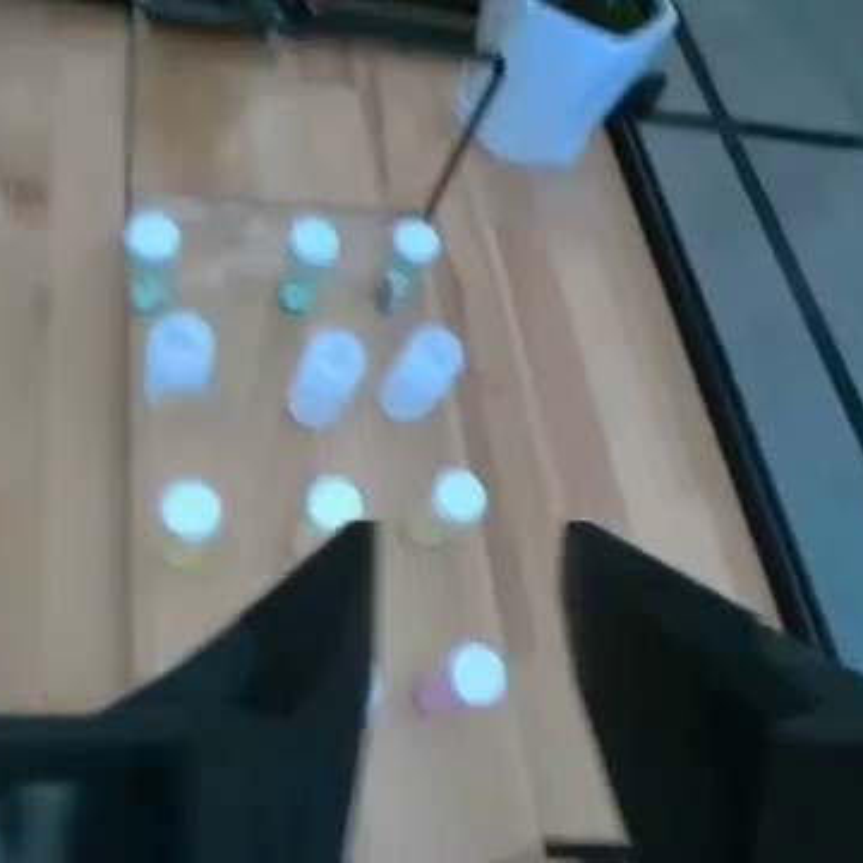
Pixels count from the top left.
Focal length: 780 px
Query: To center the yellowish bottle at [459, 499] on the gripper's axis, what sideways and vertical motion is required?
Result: 0.022 m right, 0.116 m down
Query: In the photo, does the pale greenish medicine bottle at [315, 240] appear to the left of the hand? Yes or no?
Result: yes
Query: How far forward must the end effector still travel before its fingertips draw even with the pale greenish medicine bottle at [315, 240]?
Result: 0.351 m
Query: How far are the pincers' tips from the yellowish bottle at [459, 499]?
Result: 0.285 m
